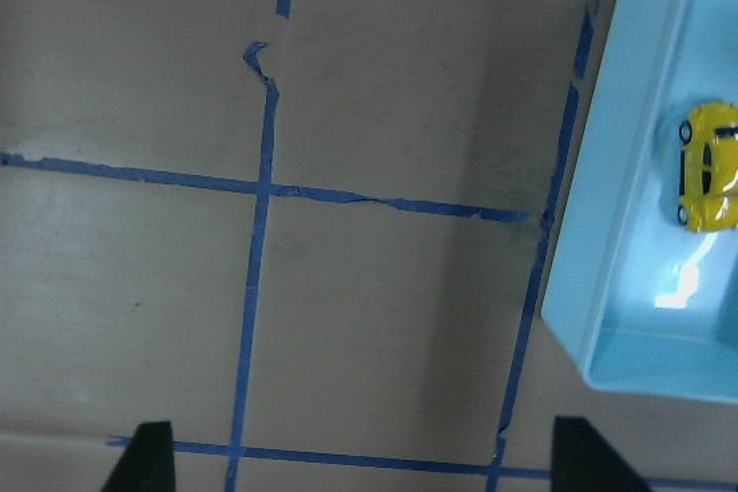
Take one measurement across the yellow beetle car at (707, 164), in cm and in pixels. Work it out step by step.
Physical size ≈ 9.8 cm
Edges: (707, 103), (707, 230)
Size in pixels = 230 - 103 = 127 px
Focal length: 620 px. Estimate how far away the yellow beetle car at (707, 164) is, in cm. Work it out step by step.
Depth = focal length · physical size / size in pixels = 620 · 9.8 / 127 = 47.8 cm
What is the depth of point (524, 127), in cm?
49.4
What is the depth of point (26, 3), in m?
0.451
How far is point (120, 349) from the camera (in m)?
0.516
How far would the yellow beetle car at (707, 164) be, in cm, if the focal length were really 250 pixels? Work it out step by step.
Depth = focal length · physical size / size in pixels = 250 · 9.8 / 127 = 19.3 cm
